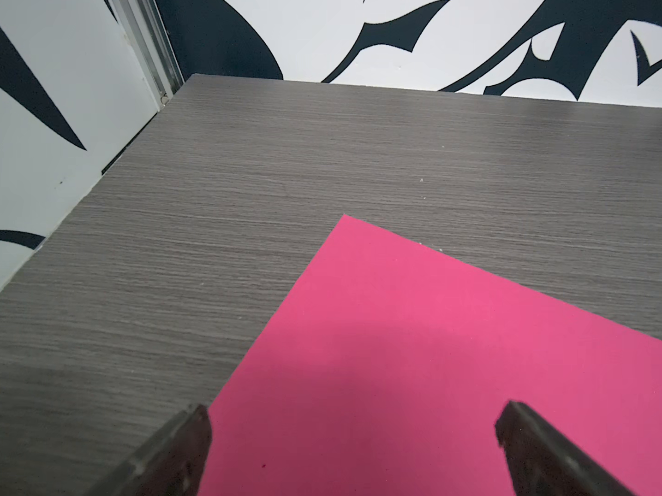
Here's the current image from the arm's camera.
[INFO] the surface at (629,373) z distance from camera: 15.9 cm.
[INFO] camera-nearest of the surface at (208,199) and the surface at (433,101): The surface at (208,199).
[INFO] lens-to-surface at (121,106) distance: 36.3 cm.
